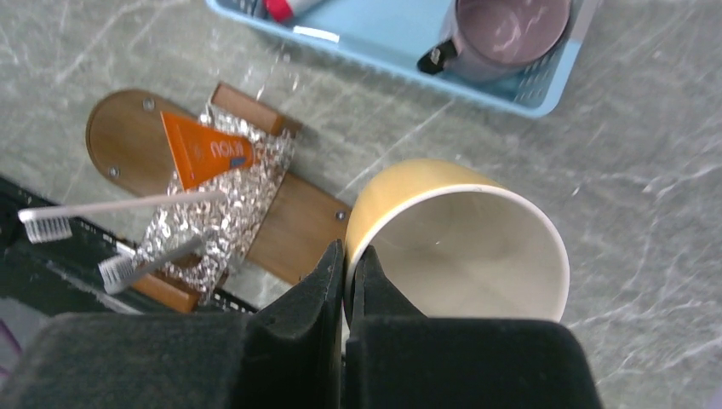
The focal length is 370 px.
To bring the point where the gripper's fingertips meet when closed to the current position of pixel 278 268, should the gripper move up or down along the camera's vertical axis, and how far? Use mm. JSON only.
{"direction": "down", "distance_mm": 49}

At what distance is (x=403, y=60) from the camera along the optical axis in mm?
368

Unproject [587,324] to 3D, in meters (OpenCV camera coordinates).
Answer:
(0.244, 0.134, 0.406)

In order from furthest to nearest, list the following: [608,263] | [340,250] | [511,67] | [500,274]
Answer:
[608,263]
[511,67]
[500,274]
[340,250]

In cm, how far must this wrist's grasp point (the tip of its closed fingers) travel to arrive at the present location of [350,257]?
2.9

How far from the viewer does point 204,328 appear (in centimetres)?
3.3

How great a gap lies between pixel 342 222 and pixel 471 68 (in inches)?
7.24

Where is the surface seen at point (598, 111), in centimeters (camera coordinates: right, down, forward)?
(23.6, -9.3, 37.3)

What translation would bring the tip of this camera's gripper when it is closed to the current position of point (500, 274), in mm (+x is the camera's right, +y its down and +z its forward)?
(65, 14, 16)

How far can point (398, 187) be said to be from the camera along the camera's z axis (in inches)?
5.39

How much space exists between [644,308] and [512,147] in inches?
9.12

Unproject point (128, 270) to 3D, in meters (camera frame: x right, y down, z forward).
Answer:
(-0.134, 0.038, 0.205)

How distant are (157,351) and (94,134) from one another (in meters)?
0.428

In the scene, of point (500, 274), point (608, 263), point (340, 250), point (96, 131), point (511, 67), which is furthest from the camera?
point (608, 263)

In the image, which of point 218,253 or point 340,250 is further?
point 218,253

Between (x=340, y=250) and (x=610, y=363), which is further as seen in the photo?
(x=610, y=363)

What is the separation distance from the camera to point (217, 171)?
24.8 centimetres

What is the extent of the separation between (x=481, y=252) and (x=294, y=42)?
29.9 centimetres

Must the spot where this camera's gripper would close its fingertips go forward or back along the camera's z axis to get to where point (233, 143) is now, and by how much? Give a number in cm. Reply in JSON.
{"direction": "forward", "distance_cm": 12.4}

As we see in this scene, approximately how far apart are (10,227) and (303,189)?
0.332 m

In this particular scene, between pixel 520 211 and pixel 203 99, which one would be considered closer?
pixel 520 211

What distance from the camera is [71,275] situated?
1.348ft

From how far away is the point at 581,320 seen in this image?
405 mm

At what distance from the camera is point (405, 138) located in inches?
15.08

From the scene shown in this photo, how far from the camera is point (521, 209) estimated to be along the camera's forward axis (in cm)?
13.1

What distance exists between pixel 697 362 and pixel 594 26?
0.383 meters

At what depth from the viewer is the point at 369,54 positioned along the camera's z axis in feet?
1.208
